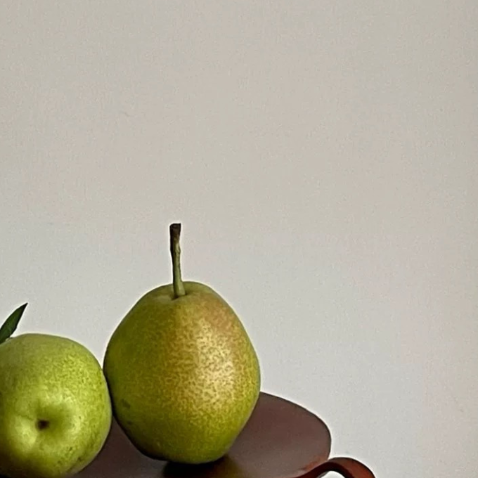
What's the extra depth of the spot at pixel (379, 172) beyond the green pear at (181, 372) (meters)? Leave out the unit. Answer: 0.29
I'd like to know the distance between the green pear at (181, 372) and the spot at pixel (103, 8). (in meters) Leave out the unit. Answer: 0.41
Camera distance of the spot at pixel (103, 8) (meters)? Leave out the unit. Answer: 1.35
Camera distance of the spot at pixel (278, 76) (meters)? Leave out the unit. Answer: 1.31
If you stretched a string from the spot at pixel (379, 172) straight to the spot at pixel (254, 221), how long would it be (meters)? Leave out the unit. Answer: 0.09
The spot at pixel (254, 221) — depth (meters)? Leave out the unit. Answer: 1.33
